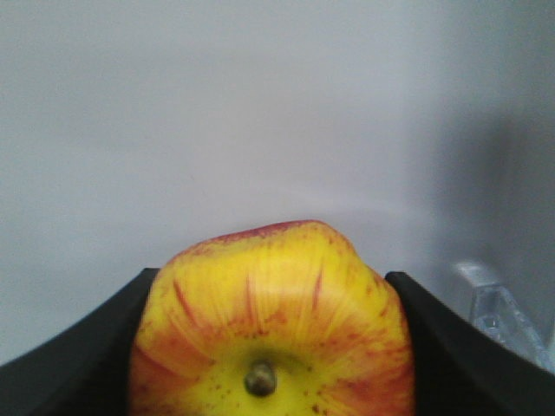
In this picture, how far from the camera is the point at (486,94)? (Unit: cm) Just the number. 13.1
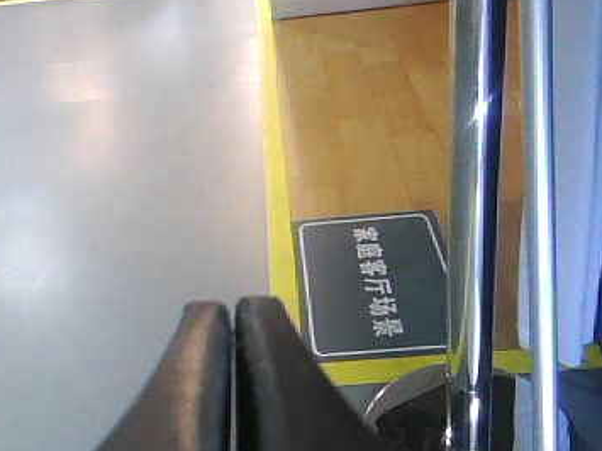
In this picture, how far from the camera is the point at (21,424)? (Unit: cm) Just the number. 139.8
